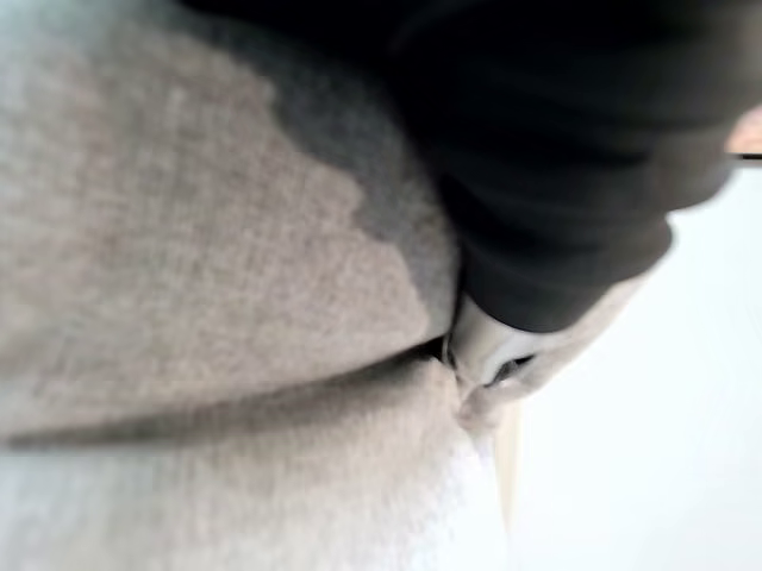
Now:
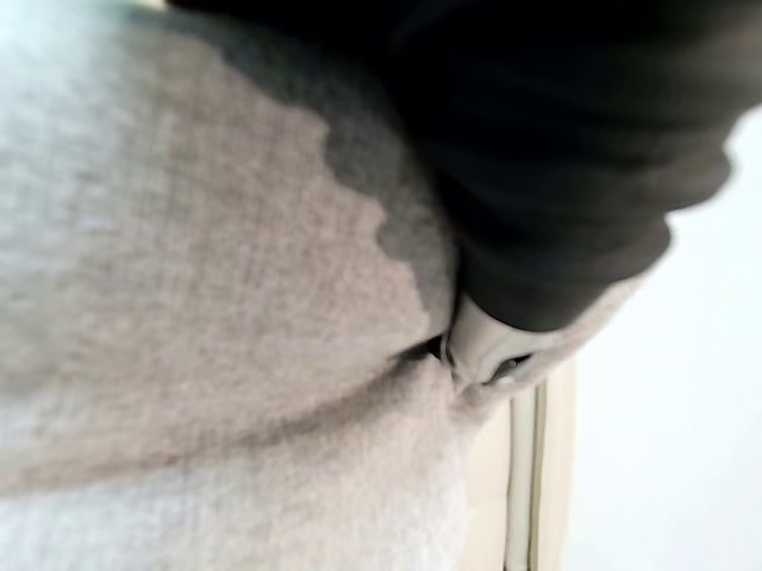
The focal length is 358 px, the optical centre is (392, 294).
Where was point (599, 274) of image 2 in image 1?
on the gripper
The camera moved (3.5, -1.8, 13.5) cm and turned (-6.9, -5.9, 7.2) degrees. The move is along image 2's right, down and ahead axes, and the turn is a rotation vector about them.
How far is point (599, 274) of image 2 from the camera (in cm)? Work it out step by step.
Match in image 1: it moves with the camera, so can't triangulate
Estimated depth: about 5.9 cm
